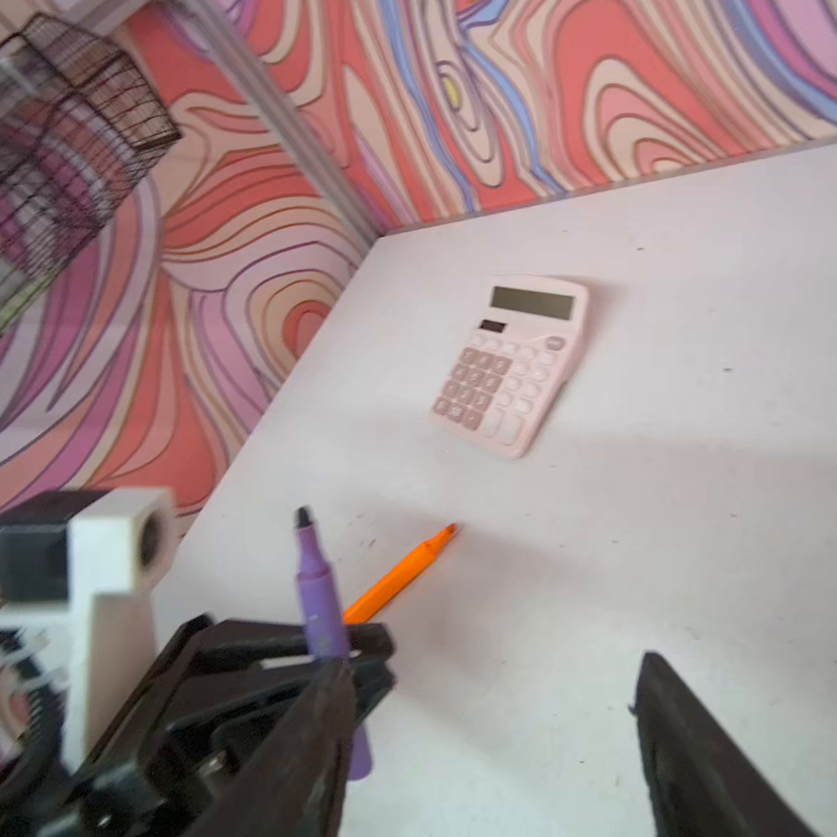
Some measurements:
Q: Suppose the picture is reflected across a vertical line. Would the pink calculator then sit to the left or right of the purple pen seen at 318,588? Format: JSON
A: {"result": "left"}
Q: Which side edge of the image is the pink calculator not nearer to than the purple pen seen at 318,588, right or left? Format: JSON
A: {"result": "left"}
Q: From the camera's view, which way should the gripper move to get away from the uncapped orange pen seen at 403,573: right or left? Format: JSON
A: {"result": "right"}
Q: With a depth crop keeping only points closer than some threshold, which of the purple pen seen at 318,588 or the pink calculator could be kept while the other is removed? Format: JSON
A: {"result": "the purple pen"}
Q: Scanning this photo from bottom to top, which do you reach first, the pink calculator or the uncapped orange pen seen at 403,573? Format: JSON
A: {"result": "the uncapped orange pen"}
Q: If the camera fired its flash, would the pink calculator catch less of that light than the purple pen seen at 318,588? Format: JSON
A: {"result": "yes"}
